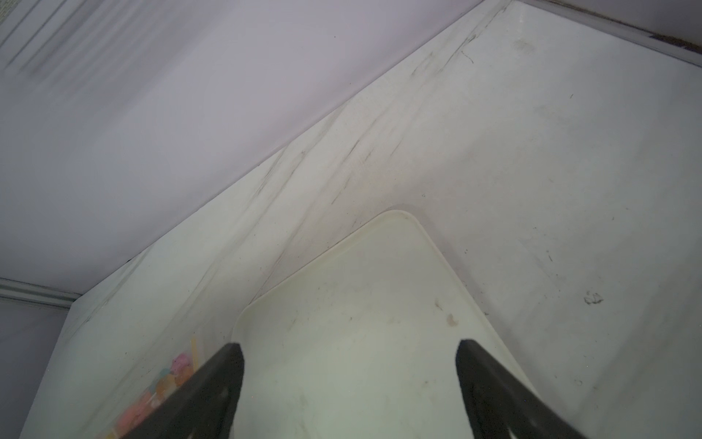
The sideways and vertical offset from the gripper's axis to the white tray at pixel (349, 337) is 0.003m to the right and 0.133m down.
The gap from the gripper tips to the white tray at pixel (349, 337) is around 0.174m.
